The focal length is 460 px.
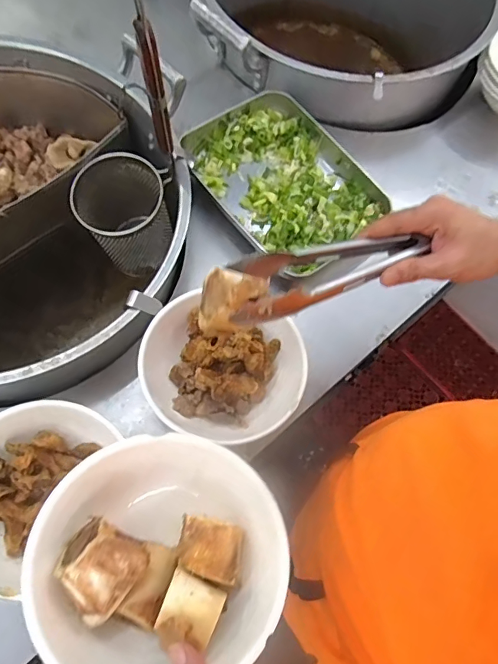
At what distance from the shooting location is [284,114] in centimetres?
69.9

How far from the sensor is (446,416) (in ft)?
1.235

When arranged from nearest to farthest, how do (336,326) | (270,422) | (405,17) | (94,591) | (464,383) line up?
(94,591) < (270,422) < (336,326) < (405,17) < (464,383)

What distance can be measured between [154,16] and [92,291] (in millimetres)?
444

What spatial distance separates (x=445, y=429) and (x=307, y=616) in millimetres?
272

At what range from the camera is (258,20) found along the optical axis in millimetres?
1030

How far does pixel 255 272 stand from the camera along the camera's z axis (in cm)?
44.0

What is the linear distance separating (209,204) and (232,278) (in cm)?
28.0

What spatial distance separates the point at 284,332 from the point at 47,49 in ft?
1.587

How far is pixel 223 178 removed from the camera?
0.664 metres

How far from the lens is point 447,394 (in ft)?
4.913

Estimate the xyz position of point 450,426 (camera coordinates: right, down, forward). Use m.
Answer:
(0.156, 0.074, 0.353)

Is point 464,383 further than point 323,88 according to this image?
Yes

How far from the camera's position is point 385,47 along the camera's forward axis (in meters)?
1.014

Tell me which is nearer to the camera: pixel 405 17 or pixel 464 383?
pixel 405 17

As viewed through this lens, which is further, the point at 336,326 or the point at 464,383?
the point at 464,383

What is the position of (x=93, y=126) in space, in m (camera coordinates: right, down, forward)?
(-0.236, -0.307, 0.736)

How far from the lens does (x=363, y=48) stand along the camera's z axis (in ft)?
3.368

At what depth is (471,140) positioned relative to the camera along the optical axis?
0.764 metres

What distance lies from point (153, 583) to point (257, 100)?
24.71 inches

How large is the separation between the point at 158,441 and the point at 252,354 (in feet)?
0.620

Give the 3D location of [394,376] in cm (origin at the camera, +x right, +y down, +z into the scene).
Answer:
(47.7, 15.0, 151.0)

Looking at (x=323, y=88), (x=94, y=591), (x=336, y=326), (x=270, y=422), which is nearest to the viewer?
(x=94, y=591)
